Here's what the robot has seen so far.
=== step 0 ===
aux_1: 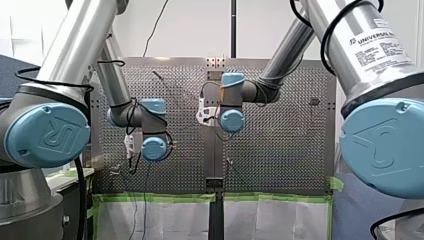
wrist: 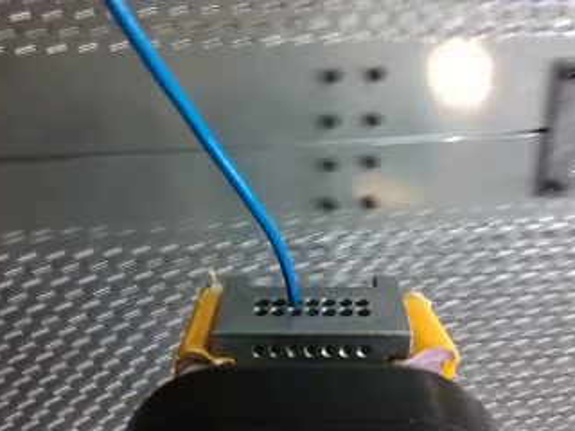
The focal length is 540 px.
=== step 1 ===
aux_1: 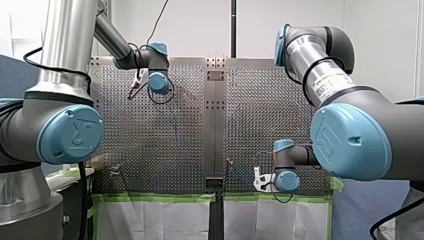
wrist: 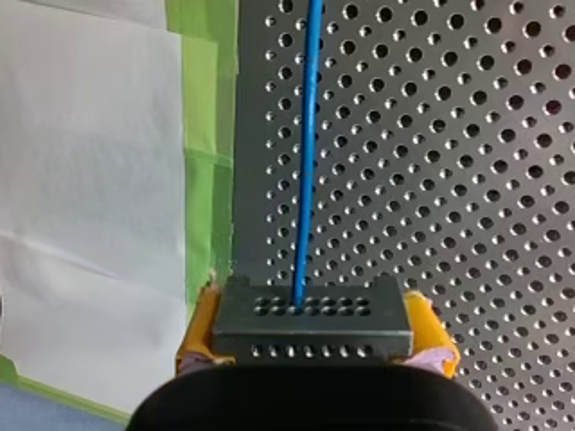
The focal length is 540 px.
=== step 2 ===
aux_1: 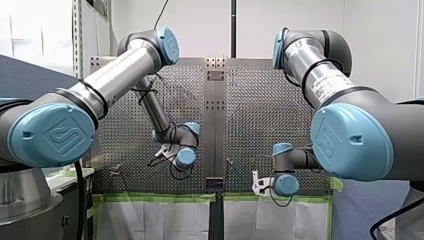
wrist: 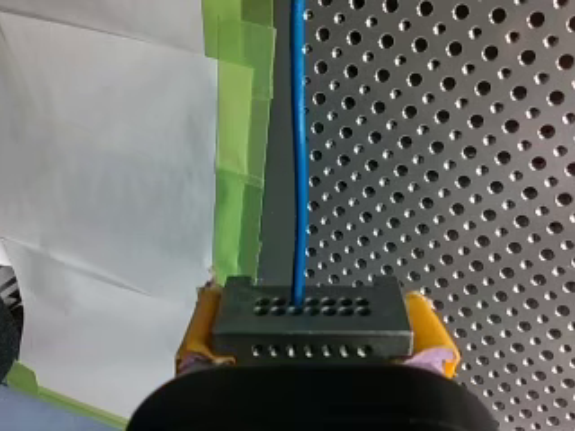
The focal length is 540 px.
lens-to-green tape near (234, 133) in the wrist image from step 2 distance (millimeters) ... 396
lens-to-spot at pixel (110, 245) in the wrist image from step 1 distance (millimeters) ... 500
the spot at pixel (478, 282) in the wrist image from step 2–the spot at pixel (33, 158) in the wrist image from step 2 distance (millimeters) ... 402
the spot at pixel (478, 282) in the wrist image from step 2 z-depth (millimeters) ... 376
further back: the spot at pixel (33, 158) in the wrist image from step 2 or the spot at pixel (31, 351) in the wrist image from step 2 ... spot at pixel (31, 351) in the wrist image from step 2
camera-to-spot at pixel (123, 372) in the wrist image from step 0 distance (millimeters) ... 430
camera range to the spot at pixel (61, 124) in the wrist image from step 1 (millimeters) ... 451
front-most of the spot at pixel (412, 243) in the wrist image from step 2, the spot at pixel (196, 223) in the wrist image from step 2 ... spot at pixel (412, 243) in the wrist image from step 2
